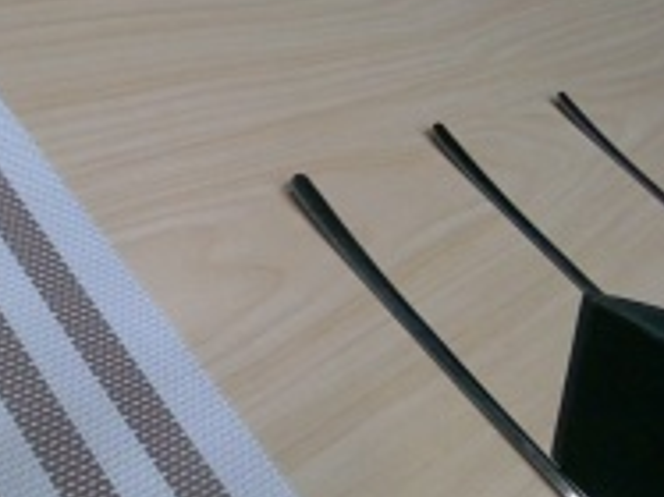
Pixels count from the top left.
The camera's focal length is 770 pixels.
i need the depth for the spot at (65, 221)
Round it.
8 inches
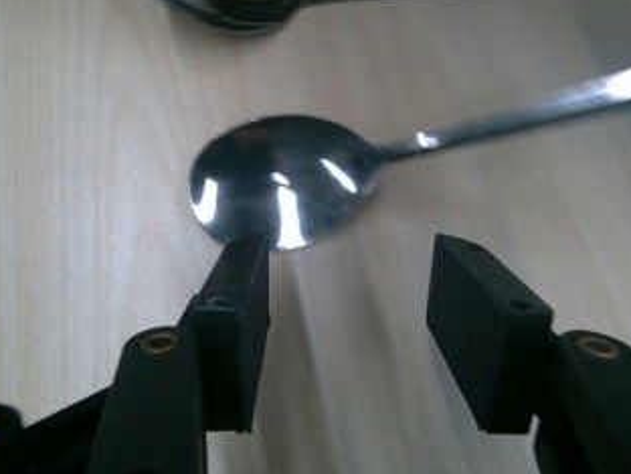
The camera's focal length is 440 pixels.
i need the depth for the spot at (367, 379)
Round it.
5 inches
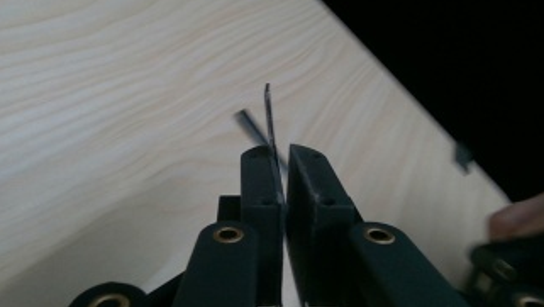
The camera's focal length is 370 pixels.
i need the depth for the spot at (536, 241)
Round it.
5 inches
